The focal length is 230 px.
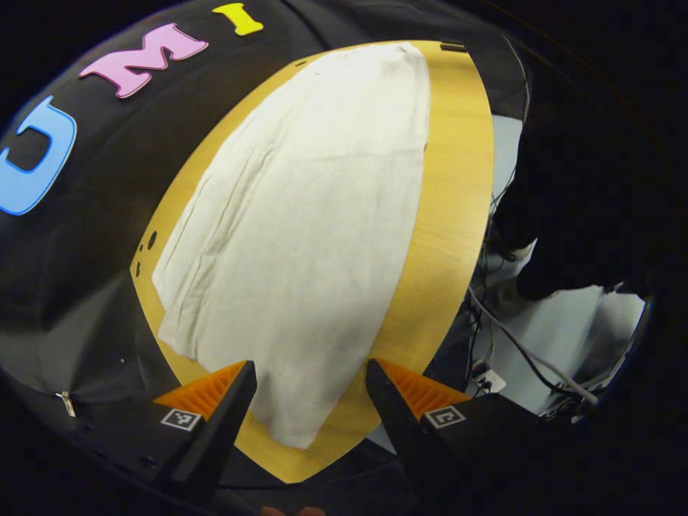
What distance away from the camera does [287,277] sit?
0.686ft

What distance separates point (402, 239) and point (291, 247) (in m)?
0.107

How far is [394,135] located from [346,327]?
230 mm

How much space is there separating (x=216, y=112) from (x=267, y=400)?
858 millimetres

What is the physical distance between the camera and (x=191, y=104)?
42.7cm

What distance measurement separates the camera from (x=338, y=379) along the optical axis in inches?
6.11

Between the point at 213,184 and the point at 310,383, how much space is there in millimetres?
390

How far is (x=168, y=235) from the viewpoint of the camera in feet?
1.291

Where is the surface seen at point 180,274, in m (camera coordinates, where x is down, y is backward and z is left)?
(0.029, -0.300, 0.261)

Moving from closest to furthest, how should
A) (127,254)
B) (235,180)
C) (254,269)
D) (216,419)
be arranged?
(216,419), (254,269), (235,180), (127,254)

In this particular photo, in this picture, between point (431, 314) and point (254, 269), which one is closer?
point (431, 314)

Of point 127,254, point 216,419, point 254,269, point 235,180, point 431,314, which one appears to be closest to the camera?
point 216,419

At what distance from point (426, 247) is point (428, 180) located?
74 mm

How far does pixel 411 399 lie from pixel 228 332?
20.5 cm

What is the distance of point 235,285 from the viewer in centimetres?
23.4

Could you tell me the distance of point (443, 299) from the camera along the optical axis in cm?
15.2

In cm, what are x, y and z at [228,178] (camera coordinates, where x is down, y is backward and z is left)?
(-15.6, -32.9, 18.8)

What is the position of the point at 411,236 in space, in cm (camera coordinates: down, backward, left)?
(-2.0, -17.8, -5.5)

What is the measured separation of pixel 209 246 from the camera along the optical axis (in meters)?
0.281

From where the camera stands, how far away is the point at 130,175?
382 mm

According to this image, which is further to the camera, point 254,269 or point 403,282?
point 254,269

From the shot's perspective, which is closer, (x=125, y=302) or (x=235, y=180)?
(x=235, y=180)

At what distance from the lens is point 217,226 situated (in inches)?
11.47
